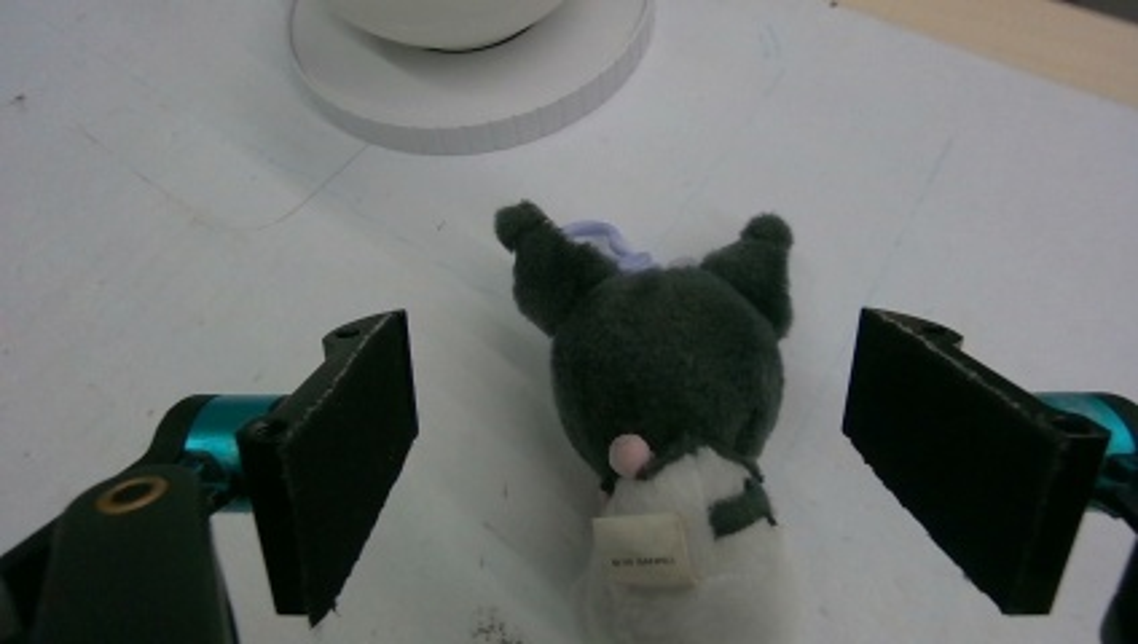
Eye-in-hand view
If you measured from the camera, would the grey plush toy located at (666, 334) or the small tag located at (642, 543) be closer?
the small tag
